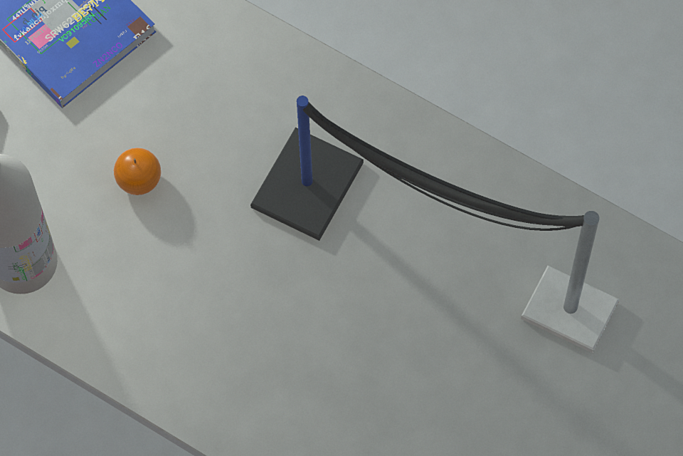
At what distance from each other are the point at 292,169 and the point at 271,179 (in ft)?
0.098

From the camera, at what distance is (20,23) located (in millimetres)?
3001

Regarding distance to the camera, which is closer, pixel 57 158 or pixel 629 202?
pixel 57 158

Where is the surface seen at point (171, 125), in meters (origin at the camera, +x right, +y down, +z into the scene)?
(-0.219, -0.133, 2.969)

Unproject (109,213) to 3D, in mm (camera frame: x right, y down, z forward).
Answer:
(-296, -19, 2923)

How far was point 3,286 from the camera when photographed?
9.416 feet

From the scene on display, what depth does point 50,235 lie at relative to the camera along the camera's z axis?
2849 millimetres

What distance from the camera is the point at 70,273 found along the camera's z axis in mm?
2892

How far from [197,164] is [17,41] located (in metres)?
0.290

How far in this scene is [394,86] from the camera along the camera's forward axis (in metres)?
2.987

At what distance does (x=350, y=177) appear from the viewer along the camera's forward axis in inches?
115.03

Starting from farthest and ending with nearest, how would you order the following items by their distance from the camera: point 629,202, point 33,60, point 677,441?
1. point 629,202
2. point 33,60
3. point 677,441

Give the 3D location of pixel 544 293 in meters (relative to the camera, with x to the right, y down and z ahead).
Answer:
(0.253, 0.081, 2.860)

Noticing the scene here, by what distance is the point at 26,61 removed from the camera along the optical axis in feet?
9.776

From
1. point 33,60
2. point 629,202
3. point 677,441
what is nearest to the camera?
point 677,441

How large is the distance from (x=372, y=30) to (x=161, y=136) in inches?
32.99

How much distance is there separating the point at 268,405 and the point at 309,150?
316 mm

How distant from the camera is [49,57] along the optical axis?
9.783ft

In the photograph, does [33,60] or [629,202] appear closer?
[33,60]

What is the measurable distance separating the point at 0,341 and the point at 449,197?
1.057m

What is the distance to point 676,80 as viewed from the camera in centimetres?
368.5

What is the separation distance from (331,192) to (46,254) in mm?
369
